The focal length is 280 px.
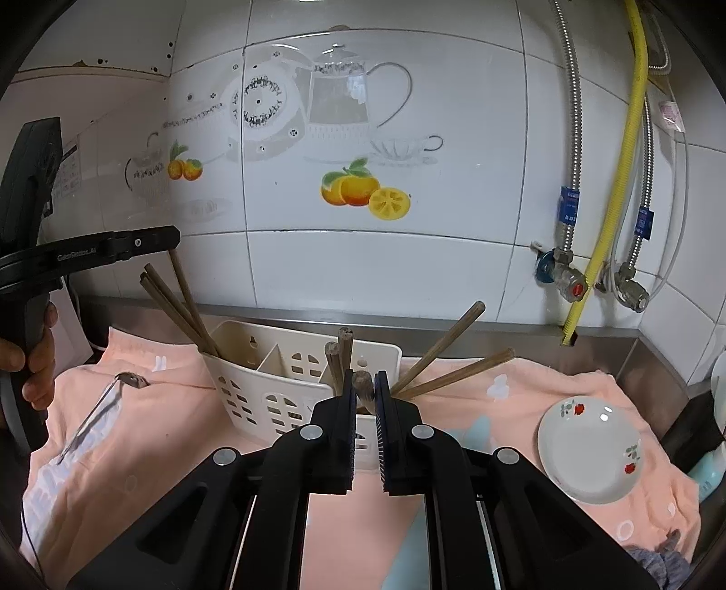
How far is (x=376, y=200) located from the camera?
291 millimetres

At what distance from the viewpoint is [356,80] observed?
22.4cm

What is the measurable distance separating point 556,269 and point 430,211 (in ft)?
0.541

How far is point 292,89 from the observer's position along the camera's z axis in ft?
0.761

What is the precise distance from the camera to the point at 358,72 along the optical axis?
0.718 feet

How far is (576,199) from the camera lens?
22.1 cm

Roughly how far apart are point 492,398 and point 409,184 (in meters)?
0.308

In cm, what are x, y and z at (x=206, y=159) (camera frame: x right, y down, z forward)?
(-19.5, -18.7, 27.5)

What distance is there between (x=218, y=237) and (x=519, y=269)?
39.0 cm

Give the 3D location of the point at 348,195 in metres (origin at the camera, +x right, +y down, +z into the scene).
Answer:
(-0.015, -0.125, 0.291)

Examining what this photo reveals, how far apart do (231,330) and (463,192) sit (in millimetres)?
299

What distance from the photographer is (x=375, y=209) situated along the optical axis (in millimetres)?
296

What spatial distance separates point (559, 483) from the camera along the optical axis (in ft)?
0.714

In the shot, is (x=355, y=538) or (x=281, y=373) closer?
(x=355, y=538)

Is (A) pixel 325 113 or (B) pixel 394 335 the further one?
(B) pixel 394 335

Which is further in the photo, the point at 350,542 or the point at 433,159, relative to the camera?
the point at 433,159

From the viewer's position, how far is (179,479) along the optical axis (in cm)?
23.3

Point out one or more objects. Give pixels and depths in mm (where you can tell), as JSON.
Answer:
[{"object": "white slotted utensil caddy", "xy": [272, 376], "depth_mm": 218}, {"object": "pink towel", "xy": [149, 435], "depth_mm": 274}, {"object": "chopstick", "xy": [362, 383], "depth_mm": 129}, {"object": "yellow hose", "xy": [613, 190]}, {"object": "metal spoon", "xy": [98, 409]}, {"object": "small white floral dish", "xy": [590, 447]}]
